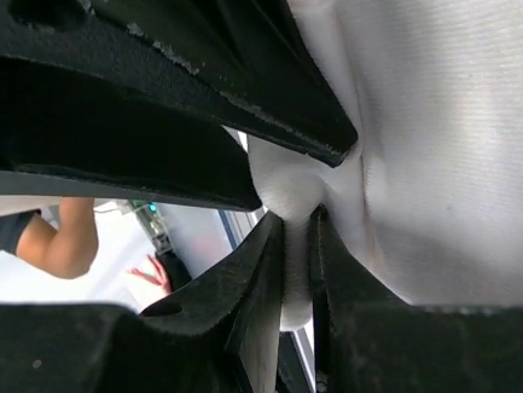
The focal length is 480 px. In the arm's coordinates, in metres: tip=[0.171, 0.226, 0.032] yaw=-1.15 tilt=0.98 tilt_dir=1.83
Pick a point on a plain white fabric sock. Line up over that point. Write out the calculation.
Plain white fabric sock: pixel (507, 71)
Spot straight below the gripper: (356, 190)
Gap right in the image ≈ 0.041 m
Gap up in the image ≈ 0.067 m
Image right, in the arm's axes = (cos(yaw), sin(yaw)) = (cos(-1.15), sin(-1.15)) = (0.408, -0.913)
Image up, in the arm's axes = (-sin(yaw), cos(yaw)) = (0.913, 0.408)
Move = gap right * image right + gap up * image up = 0.041 * (0.408, -0.913) + 0.067 * (0.913, 0.408) = (0.078, -0.010) m
New position = tip + move = (0.171, 0.226) + (0.078, -0.010) = (0.249, 0.216) m
Length of the move = sqrt(0.078^2 + (-0.010)^2) = 0.079 m
Lined up already (within 0.02 m)? 0.079 >= 0.02, so no
